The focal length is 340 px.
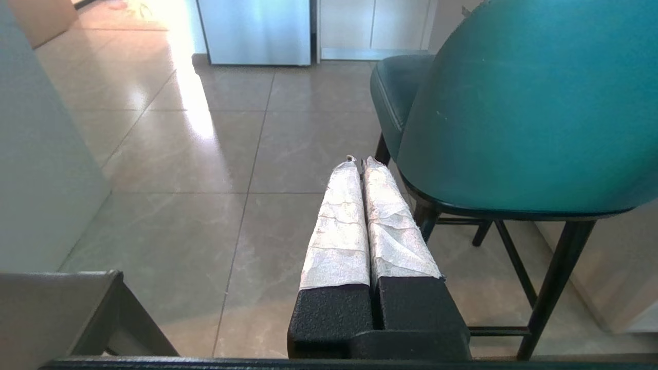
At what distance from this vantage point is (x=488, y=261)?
104.2 centimetres

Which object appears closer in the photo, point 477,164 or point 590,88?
point 590,88

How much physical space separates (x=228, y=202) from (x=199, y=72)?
1127 millimetres

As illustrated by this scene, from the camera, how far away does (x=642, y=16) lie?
24.1cm

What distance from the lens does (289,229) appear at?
3.647 ft

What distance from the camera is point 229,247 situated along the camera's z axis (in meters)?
1.049

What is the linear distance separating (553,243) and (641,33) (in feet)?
2.926

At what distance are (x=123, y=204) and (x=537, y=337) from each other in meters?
1.295

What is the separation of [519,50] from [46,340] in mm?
467

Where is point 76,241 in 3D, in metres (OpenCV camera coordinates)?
(-0.800, 0.166, 1.041)

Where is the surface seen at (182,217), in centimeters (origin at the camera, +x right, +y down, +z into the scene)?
(-50.1, 9.8, 113.0)

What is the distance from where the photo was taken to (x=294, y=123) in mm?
1582

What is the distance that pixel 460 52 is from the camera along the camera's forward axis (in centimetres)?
31.3

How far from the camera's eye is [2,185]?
31.24 inches

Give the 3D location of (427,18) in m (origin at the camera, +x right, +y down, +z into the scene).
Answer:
(0.575, -1.005, 1.956)

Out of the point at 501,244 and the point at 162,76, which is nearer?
the point at 501,244

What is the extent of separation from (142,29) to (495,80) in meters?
2.870

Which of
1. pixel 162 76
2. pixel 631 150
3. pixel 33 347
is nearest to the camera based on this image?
pixel 33 347

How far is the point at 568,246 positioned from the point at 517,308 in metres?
0.425

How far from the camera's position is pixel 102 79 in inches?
72.98

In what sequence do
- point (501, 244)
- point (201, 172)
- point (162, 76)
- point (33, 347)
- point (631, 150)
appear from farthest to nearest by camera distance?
point (162, 76) → point (201, 172) → point (501, 244) → point (631, 150) → point (33, 347)

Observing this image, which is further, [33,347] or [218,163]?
[218,163]

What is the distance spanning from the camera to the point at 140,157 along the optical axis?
135.6cm
